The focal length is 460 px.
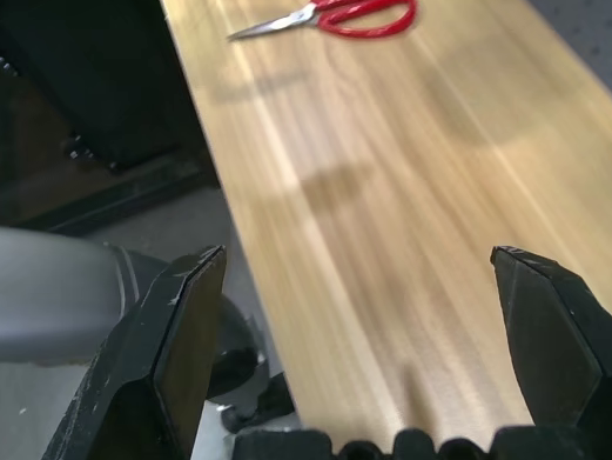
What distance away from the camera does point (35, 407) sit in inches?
36.51

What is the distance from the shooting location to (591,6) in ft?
1.047

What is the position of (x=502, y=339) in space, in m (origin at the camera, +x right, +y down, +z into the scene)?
(0.115, 0.064, 0.266)

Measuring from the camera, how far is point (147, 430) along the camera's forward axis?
0.083 m

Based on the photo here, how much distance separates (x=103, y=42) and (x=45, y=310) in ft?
2.126

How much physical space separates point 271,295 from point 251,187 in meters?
0.085

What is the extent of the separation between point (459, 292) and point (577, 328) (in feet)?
0.671

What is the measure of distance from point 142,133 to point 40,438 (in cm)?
64.2

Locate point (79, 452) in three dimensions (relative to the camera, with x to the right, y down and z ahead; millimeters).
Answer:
(-32, 31, 66)

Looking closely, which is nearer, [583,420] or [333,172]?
[583,420]

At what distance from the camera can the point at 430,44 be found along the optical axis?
1.249ft

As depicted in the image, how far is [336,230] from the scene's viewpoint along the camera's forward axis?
1.036 feet

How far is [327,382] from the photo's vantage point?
10.67 inches

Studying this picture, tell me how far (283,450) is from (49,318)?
1.056 ft

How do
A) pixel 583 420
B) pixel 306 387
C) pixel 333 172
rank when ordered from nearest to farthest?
1. pixel 583 420
2. pixel 306 387
3. pixel 333 172

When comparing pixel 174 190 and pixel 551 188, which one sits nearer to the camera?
pixel 551 188

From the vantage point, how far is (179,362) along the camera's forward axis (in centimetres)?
8.9

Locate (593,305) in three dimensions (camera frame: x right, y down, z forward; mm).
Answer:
(57, 15, 90)

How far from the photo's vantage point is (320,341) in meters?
0.283

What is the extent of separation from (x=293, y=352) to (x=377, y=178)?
134 mm

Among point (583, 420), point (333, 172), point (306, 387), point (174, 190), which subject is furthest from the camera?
point (174, 190)

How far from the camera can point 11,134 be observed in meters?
1.225

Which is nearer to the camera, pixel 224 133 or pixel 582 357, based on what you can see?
pixel 582 357
